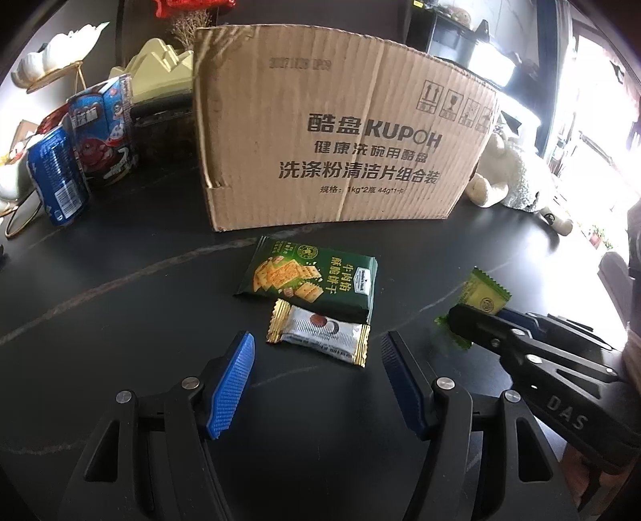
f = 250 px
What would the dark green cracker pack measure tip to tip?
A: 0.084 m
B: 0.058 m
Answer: A
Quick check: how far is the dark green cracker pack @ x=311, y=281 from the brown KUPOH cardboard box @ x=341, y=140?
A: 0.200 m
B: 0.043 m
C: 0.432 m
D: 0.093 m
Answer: D
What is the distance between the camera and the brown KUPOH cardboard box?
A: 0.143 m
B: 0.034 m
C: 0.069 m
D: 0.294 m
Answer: A
